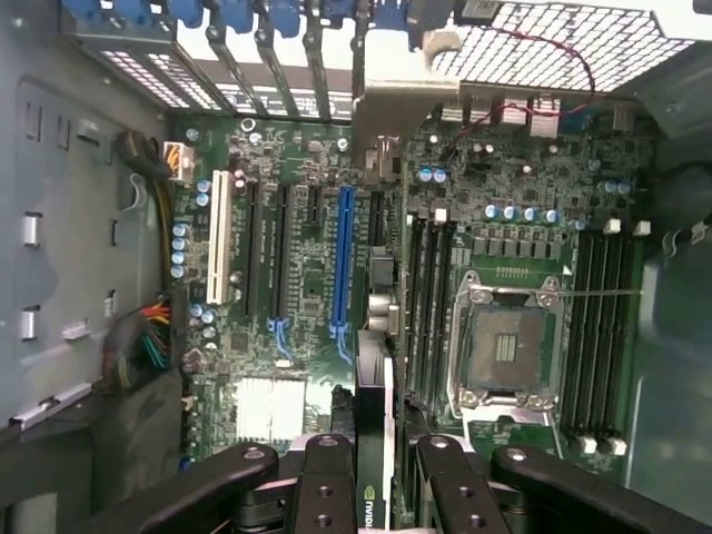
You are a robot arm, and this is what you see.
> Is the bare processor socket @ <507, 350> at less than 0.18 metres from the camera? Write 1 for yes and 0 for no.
0
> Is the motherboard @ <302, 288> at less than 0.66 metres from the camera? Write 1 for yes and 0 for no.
1
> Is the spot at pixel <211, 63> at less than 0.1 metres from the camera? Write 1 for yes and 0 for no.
0
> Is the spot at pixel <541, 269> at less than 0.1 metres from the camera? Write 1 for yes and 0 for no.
0
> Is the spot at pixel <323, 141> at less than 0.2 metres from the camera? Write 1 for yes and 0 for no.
0
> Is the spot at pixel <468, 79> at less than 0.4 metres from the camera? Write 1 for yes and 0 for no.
1
